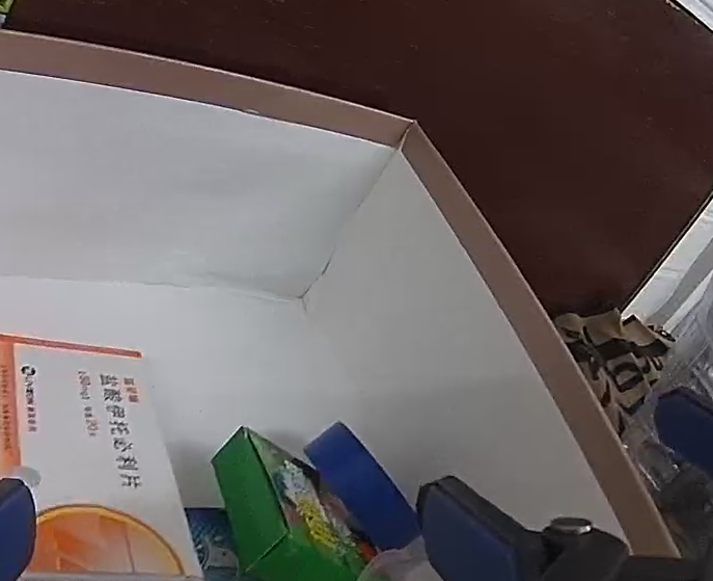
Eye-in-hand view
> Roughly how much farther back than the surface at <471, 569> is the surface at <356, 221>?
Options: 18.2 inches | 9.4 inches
9.4 inches
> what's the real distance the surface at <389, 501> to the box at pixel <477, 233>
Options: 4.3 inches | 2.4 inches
4.3 inches
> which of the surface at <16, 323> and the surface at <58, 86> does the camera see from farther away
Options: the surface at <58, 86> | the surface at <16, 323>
the surface at <16, 323>
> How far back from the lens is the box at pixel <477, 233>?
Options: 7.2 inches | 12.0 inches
12.0 inches
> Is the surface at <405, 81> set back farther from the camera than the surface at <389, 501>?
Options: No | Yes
Yes
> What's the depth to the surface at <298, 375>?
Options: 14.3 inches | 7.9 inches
14.3 inches
